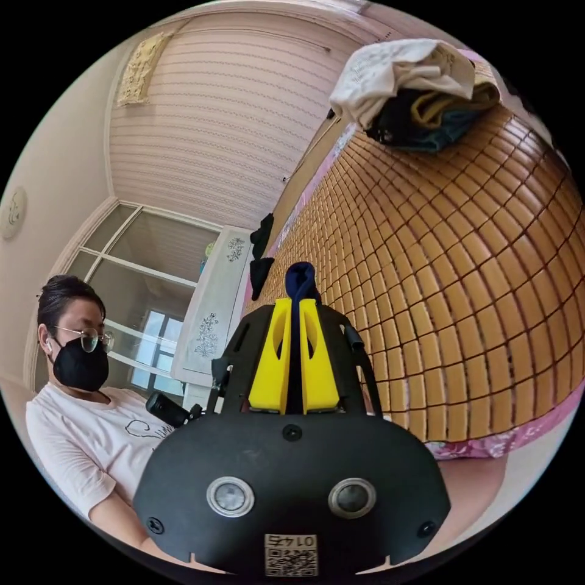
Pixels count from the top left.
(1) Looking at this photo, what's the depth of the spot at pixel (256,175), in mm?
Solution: Somewhere near 1488 mm.
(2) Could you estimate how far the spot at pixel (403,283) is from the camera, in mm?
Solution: That's 220 mm.
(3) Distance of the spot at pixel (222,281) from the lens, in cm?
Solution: Looks like 163.6 cm.
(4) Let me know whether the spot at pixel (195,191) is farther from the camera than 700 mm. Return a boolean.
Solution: True
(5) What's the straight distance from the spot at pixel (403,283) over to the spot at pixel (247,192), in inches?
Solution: It's about 76.1 in.
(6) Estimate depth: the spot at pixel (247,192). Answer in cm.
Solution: Looks like 165.5 cm.
